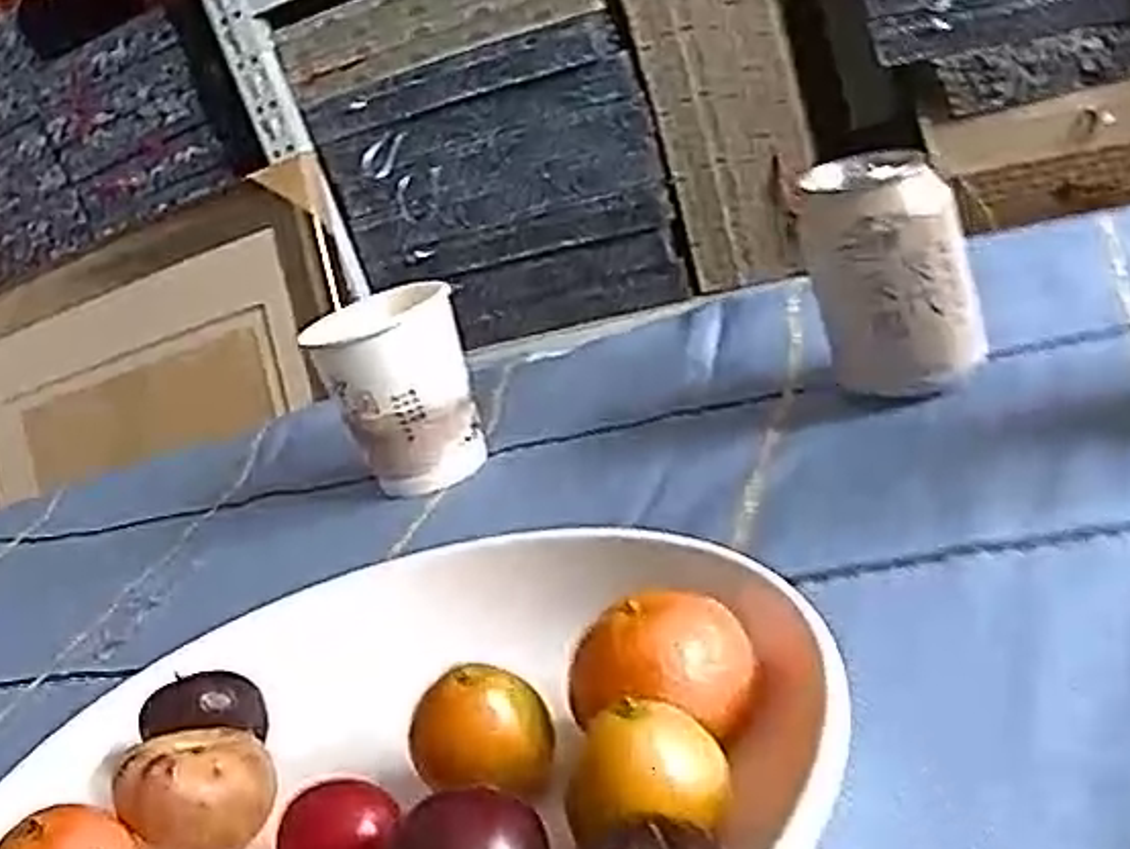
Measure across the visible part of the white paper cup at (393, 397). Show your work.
Physical size: about 5.9 cm
Edges: (345, 417), (465, 368)
Size in the image = sqrt((465 - 345)^2 + (417 - 368)^2) = 130 px
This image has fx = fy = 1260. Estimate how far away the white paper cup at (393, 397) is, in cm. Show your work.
Depth = focal length * physical size / size in the image = 1260 * 5.9 / 130 = 57.2 cm
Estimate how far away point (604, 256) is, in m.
1.425
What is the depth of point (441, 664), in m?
0.406
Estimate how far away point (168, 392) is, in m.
1.522
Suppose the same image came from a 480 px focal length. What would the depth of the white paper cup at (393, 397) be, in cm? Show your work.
Depth = focal length * physical size / size in the image = 480 * 5.9 / 130 = 21.8 cm
